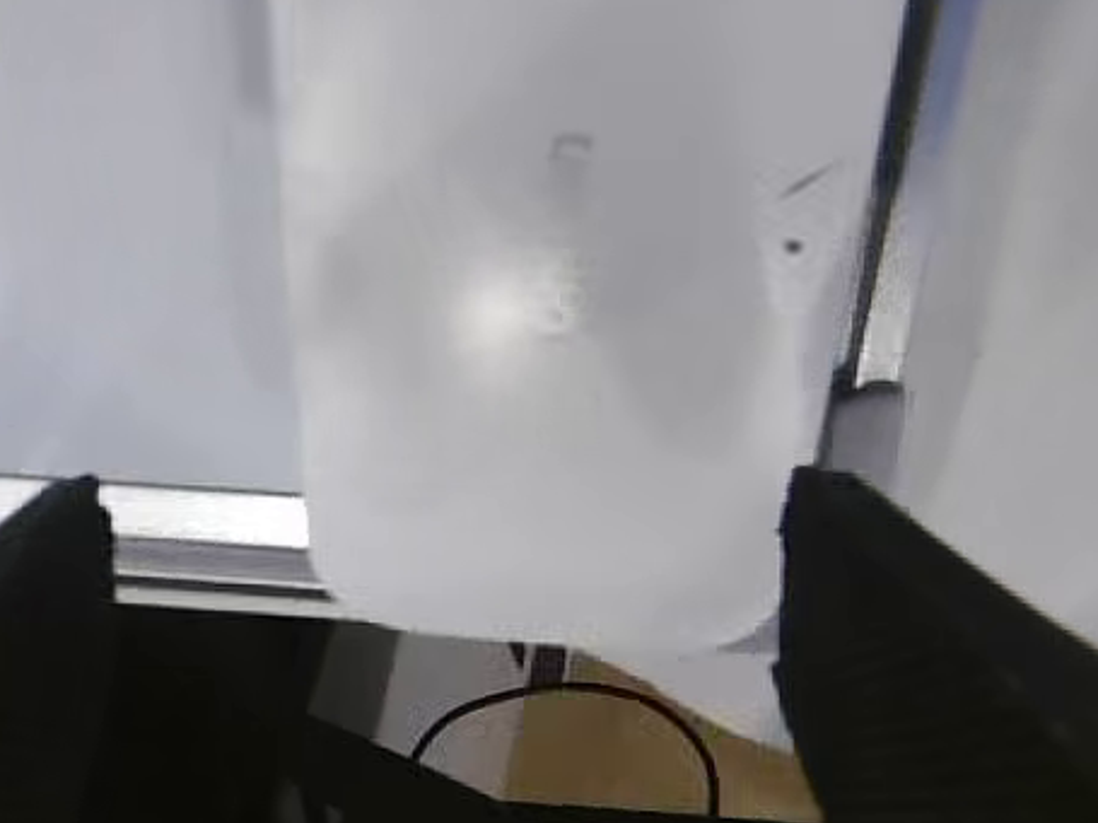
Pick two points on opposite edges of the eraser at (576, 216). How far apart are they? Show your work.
True size: about 6.0 cm
Opposite edges: (281, 216), (860, 216)
Apparent size = 860 - 281 = 579 px
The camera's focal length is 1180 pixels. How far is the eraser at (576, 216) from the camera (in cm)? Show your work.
Depth = focal length * true size / apparent size = 1180 * 6.0 / 579 = 12.2 cm
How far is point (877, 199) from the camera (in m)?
0.15
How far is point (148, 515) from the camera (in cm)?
19.2
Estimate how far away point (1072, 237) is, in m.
0.16
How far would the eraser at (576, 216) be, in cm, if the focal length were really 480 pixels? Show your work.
Depth = focal length * true size / apparent size = 480 * 6.0 / 579 = 5.0 cm
